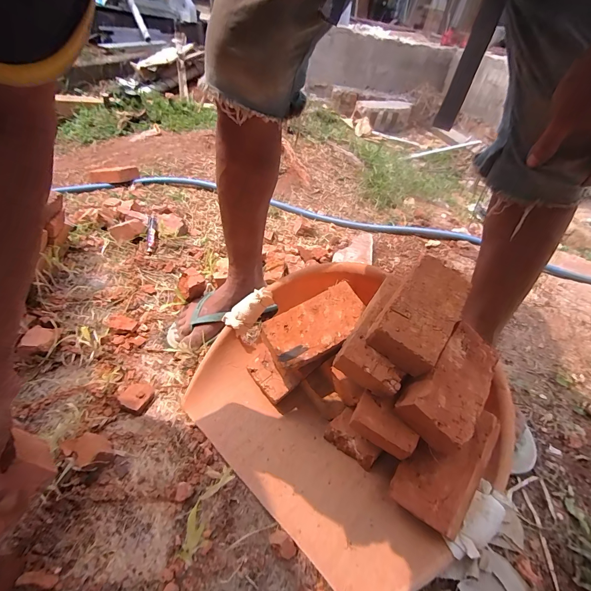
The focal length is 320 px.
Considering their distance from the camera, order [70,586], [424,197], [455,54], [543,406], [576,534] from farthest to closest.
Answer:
[455,54]
[424,197]
[543,406]
[576,534]
[70,586]

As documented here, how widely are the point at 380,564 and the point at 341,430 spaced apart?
0.156m

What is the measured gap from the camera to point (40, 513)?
39.0 centimetres

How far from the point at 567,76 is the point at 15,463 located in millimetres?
654

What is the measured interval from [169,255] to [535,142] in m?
0.746

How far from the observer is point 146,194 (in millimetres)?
1017

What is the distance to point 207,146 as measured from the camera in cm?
134.5

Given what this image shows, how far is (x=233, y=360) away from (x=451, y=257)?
63.6 cm

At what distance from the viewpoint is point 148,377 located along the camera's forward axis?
1.835ft

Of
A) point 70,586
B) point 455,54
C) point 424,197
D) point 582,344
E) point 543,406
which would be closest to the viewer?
point 70,586

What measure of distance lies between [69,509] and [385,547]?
0.401m

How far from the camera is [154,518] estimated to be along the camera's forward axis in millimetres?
409

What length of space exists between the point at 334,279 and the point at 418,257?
1.445 feet

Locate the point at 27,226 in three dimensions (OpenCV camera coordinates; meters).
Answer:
(-0.219, -0.057, 0.261)

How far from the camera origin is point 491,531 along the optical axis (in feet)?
1.242

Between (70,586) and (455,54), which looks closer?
(70,586)

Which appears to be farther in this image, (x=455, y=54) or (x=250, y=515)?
(x=455, y=54)

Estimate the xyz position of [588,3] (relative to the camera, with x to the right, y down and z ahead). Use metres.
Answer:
(0.278, -0.277, 0.303)

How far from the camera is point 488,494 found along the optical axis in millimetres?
396

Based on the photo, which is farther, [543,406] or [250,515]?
[543,406]

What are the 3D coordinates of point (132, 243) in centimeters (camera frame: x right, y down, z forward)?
(-41.9, -13.3, 82.3)

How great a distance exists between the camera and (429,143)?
183.3 cm

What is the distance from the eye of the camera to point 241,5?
0.337 metres
